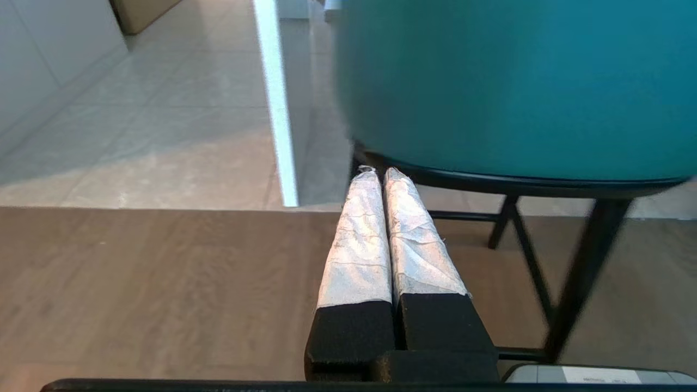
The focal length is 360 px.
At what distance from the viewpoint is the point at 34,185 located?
3.587ft

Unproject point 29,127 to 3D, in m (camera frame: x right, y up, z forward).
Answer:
(-1.167, 0.271, 1.281)

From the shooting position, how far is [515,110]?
24.9 cm

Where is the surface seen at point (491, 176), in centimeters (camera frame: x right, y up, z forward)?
(12.5, 2.2, 31.0)

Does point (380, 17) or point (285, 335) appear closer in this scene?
point (380, 17)

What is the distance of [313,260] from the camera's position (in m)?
0.920

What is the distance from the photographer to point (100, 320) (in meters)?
0.789

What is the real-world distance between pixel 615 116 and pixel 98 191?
4.166 ft

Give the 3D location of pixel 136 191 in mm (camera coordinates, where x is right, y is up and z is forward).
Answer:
(-652, 30, 1082)

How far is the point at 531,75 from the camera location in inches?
8.91

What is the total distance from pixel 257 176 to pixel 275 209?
0.177 meters

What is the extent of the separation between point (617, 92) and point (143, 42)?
234.7 cm

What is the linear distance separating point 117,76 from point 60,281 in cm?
118.9

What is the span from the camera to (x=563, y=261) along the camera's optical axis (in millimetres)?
938

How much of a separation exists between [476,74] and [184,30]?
7.741ft

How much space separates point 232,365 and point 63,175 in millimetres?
895

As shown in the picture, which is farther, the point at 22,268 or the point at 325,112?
the point at 325,112

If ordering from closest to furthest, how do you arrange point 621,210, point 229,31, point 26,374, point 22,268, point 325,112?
point 621,210 → point 26,374 → point 22,268 → point 325,112 → point 229,31

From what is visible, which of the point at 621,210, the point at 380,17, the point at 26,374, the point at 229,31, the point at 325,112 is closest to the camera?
the point at 380,17

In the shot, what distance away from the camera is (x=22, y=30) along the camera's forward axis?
48.82 inches

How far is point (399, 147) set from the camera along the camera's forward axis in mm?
301

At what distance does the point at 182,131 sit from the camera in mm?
1346

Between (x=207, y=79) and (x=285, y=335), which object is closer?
(x=285, y=335)
